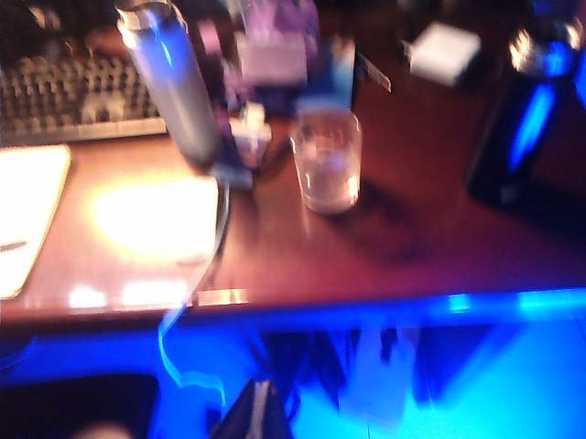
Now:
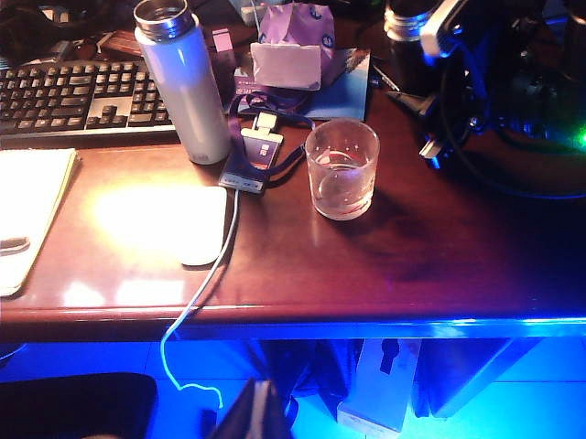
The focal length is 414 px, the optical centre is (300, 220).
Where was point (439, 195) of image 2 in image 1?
[427, 183]
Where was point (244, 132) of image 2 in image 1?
[233, 127]
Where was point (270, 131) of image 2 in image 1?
[259, 125]
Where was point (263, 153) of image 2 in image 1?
[252, 148]
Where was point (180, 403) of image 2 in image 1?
[185, 402]
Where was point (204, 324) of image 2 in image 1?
[200, 318]
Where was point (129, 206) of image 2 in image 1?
[123, 204]
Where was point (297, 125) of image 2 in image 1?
[285, 118]
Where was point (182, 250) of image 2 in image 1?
[176, 246]
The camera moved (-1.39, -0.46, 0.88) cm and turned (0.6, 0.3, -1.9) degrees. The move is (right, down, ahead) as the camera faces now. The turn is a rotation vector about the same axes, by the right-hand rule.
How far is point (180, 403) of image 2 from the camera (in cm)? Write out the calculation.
In image 1: (185, 402)
Lens distortion: small
With the camera's turn undone = (185, 402) rotated by (-0.6, -0.3, 1.9) degrees = (176, 403)
Parallax in x = 176 - 180 = -4 px, too small to triangulate
Depth ≈ 118.1 cm
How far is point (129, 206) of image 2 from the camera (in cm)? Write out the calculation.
In image 1: (123, 204)
Lens distortion: small
With the camera's turn undone = (123, 204) rotated by (-0.6, -0.3, 1.9) degrees = (121, 202)
Parallax in x = 121 - 129 = -8 px, too small to triangulate
Depth ≈ 53.2 cm
